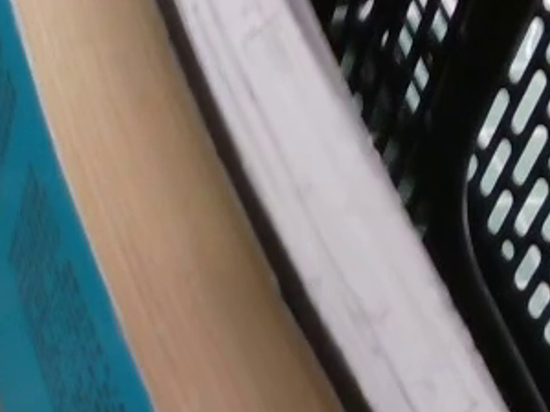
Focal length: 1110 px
Do you have the cream page block in sight?
Answer: Yes
